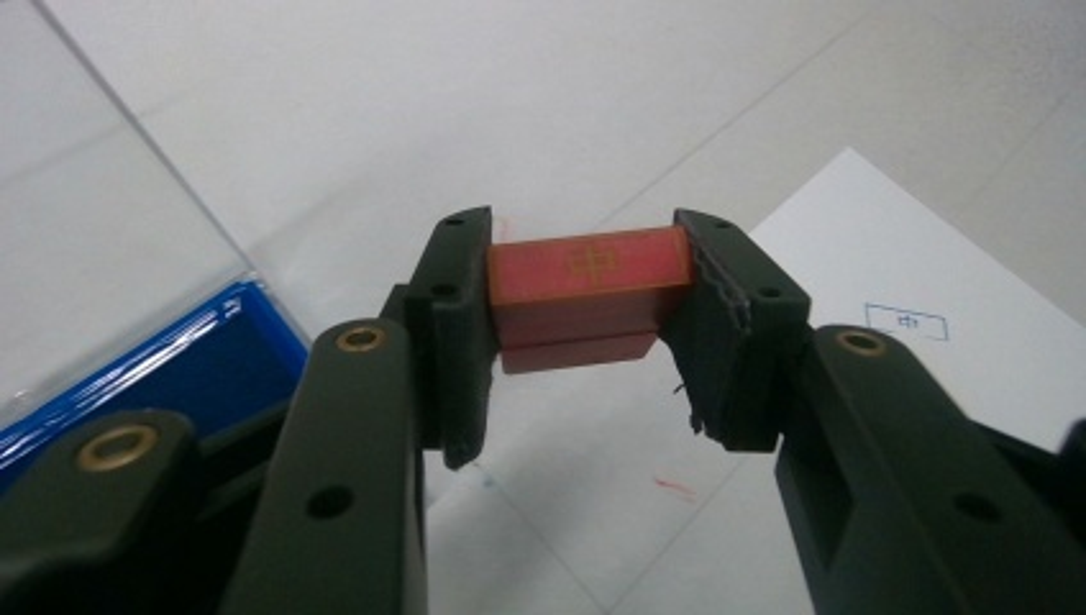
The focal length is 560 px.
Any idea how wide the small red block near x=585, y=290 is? 35 mm
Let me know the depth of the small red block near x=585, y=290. 97 mm
